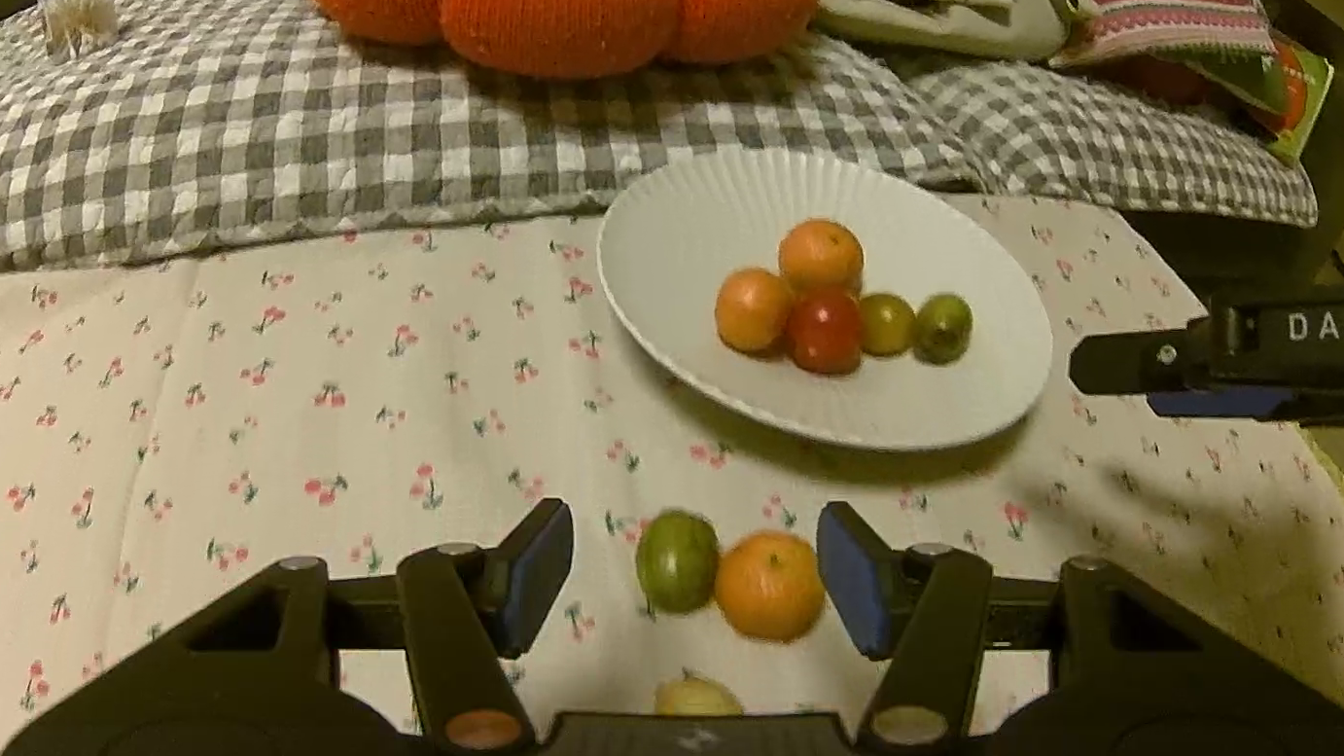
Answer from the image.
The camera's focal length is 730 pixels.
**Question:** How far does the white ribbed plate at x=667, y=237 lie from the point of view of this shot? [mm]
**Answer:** Estimated at 343 millimeters.

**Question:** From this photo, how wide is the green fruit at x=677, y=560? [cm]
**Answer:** Maybe 2.7 centimeters.

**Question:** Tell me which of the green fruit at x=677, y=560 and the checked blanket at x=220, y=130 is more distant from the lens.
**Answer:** It's the checked blanket.

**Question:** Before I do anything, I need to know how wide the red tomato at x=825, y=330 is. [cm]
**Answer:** I'd say 3.3 centimeters.

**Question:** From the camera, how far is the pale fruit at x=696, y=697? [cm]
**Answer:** Depth: 19.0 centimeters.

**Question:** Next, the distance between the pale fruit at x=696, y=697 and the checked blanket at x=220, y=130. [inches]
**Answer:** Roughly 14.1 inches in a straight line.

